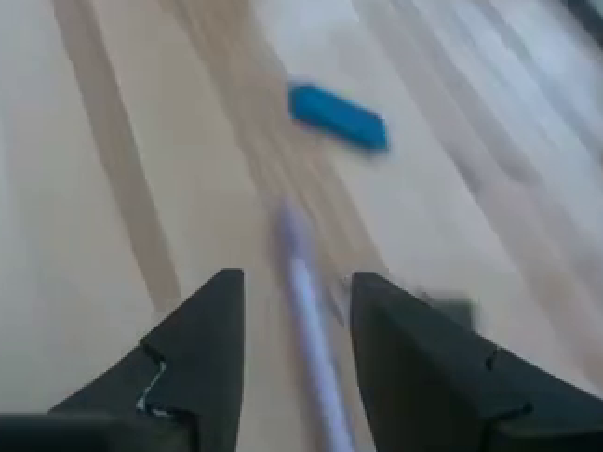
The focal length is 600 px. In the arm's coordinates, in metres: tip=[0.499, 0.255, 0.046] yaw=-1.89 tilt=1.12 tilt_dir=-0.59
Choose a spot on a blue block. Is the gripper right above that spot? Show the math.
Blue block: at (321, 108)
Going straight down, the gripper lands at: (167, 401)
Gap right in the image ≈ 0.059 m
Gap up in the image ≈ 0.137 m
Image right, in the arm's axes = (cos(yaw), sin(yaw)) = (cos(-1.89), sin(-1.89)) = (-0.314, -0.949)
Image up, in the arm's axes = (-sin(yaw), cos(yaw)) = (0.949, -0.314)
Move = gap right × image right + gap up × image up = 0.059 × (-0.314, -0.949) + 0.137 × (0.949, -0.314) = (0.111, -0.099) m
Goal = tip + move = (0.499, 0.255) + (0.111, -0.099) = (0.610, 0.156) m
Distance to move = √(0.111² + (-0.099)²) = 0.149 m
Lined up (within 0.02 m)? 0.149 ≥ 0.02, so no
